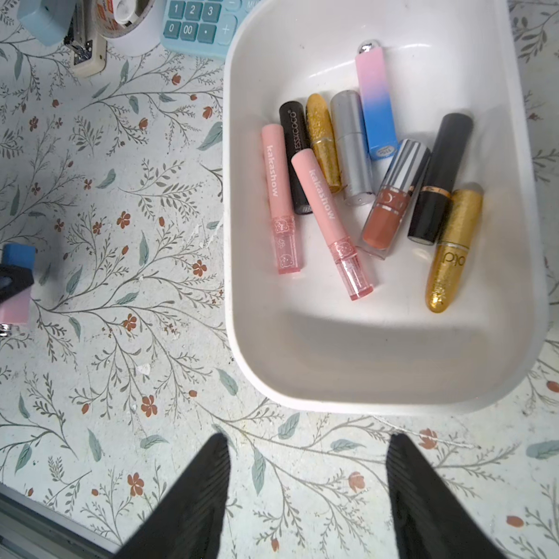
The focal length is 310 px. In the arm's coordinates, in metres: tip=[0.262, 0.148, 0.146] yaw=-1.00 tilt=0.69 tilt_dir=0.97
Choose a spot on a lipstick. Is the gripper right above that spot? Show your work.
Lipstick: at (343, 251)
Where the gripper would land: (356, 402)
Gap right in the picture ≈ -0.015 m
Gap up in the picture ≈ 0.084 m
Picture right, in the arm's axes = (cos(yaw), sin(yaw)) = (cos(-1.00), sin(-1.00)) = (0.540, -0.841)
Picture up, in the arm's axes = (-sin(yaw), cos(yaw)) = (0.841, 0.540)
Move = gap right * picture right + gap up * picture up = -0.015 * (0.540, -0.841) + 0.084 * (0.841, 0.540) = (0.063, 0.058) m
Goal = tip + move = (0.262, 0.148) + (0.063, 0.058) = (0.325, 0.206) m
Length of the move = sqrt(0.063^2 + 0.058^2) = 0.086 m
Lined up (within 0.02 m)? 0.086 >= 0.02, so no
